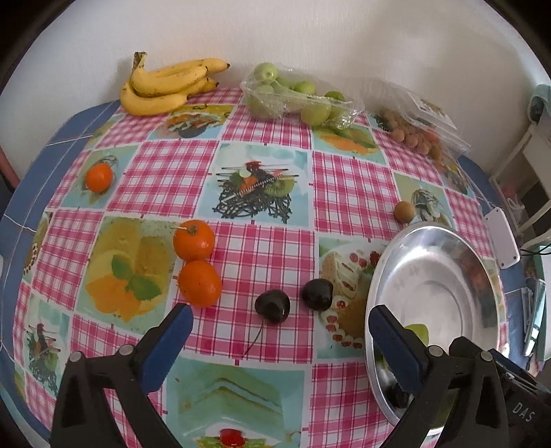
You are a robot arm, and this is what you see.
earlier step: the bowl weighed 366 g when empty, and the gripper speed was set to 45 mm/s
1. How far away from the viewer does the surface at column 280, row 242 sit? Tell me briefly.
That's 20.2 cm.
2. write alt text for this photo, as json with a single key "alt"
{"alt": "a robot gripper's view of a table with a checked fruit-print tablecloth, with fruit scattered on it and a metal bowl to the right"}
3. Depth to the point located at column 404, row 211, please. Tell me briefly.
Around 22.1 cm.
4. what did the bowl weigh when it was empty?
the bowl weighed 366 g when empty.
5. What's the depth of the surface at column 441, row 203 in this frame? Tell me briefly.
Somewhere near 26.5 cm.
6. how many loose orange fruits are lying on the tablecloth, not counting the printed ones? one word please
three
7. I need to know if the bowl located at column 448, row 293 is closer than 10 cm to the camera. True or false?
False.
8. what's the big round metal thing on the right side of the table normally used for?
holding or mixing food
